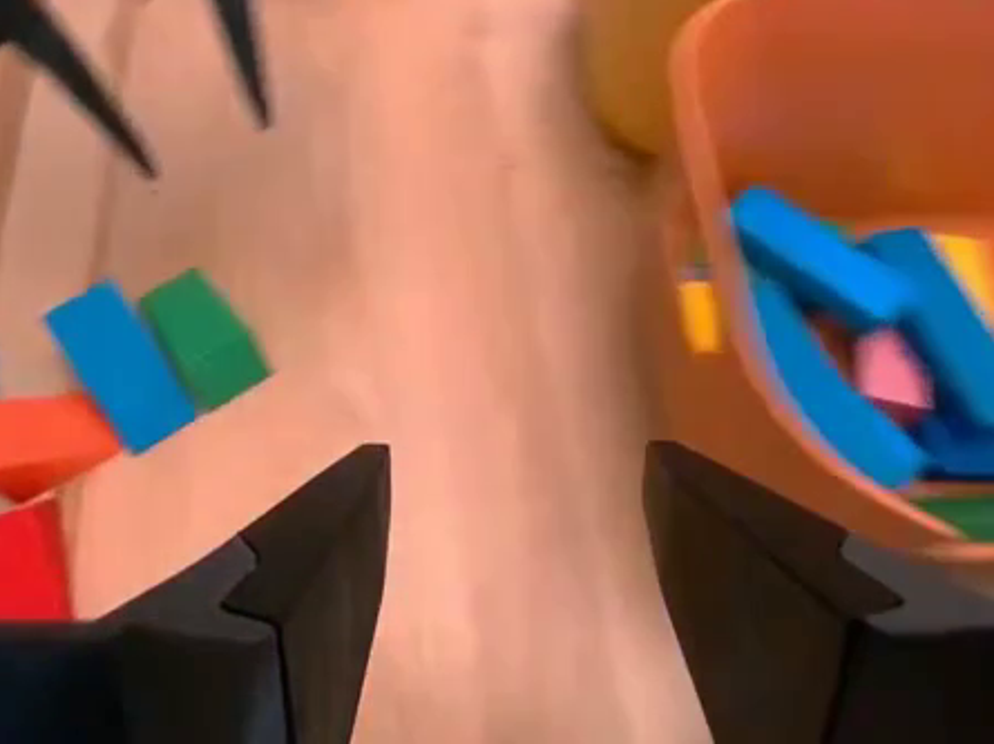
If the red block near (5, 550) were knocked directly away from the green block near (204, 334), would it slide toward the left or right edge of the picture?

Left

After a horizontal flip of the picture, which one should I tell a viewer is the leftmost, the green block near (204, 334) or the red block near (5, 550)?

The green block

